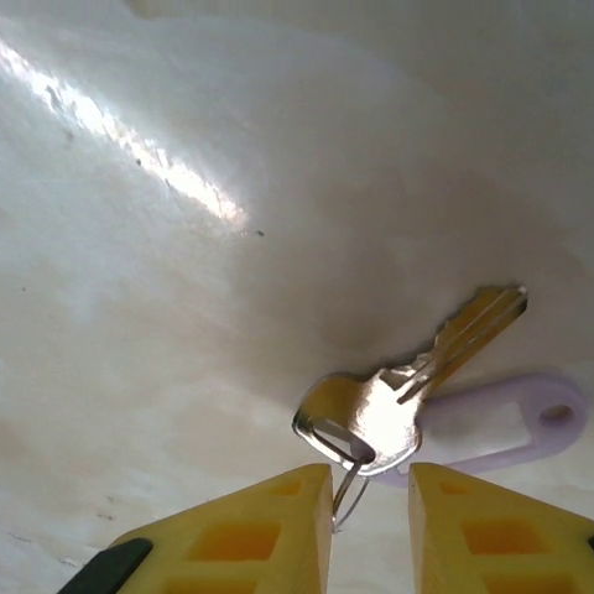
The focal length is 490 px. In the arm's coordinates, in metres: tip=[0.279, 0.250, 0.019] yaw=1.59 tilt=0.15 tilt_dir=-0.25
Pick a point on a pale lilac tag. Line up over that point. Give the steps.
Pale lilac tag: pixel (510, 427)
Going straight down, the gripper lands at: (372, 451)
Gap right in the image ≈ 0.028 m
Gap up in the image ≈ 0.004 m
Image right, in the arm's axes = (cos(yaw), sin(yaw)) = (cos(1.59), sin(1.59)) = (-0.019, 1.000)
Image up, in the arm's axes = (-sin(yaw), cos(yaw)) = (-1.000, -0.019)
Move = gap right × image right + gap up × image up = 0.028 × (-0.019, 1.000) + 0.004 × (-1.000, -0.019) = (-0.005, 0.028) m
Target = tip + move = (0.279, 0.250) + (-0.005, 0.028) = (0.274, 0.278) m
Distance to move = √((-0.005)² + 0.028²) = 0.028 m
Already lined up (within 0.02 m)? 0.028 ≥ 0.02, so no
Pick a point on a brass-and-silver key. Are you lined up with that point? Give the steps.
Brass-and-silver key: pixel (386, 402)
Going straight down, the gripper lands at: (372, 451)
Gap right in the image ≈ 0.003 m
Gap up in the image ≈ 0.013 m
Image right, in the arm's axes = (cos(yaw), sin(yaw)) = (cos(1.59), sin(1.59)) = (-0.019, 1.000)
Image up, in the arm's axes = (-sin(yaw), cos(yaw)) = (-1.000, -0.019)
Move = gap right × image right + gap up × image up = 0.003 × (-0.019, 1.000) + 0.013 × (-1.000, -0.019) = (-0.013, 0.003) m
Target = tip + move = (0.279, 0.250) + (-0.013, 0.003) = (0.266, 0.253) m
Distance to move = √((-0.013)² + 0.003²) = 0.013 m
Lined up (within 0.02 m)? 0.013 < 0.02, so yes
